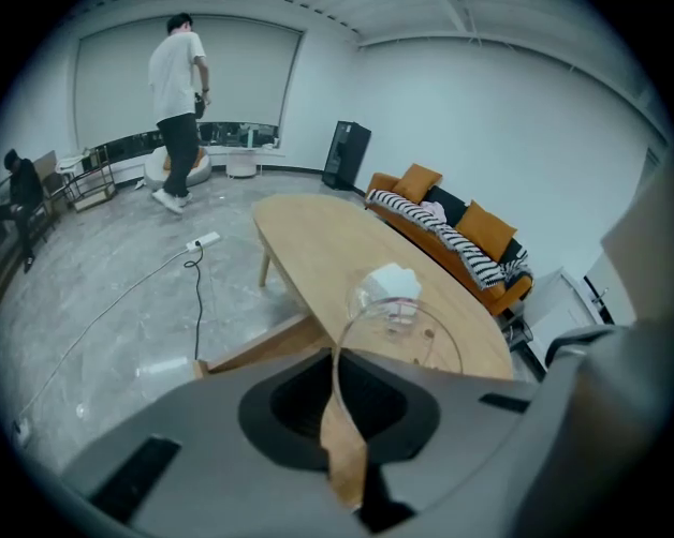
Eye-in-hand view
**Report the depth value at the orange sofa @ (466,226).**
4.1 ft

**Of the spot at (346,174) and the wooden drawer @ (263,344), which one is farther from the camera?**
The spot at (346,174)

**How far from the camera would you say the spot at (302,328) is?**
1.1 ft

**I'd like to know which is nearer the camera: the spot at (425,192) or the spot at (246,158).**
The spot at (425,192)

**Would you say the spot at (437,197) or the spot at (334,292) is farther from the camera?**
The spot at (437,197)

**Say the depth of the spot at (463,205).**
4.5 ft

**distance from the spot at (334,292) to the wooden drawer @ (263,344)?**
0.6 ft

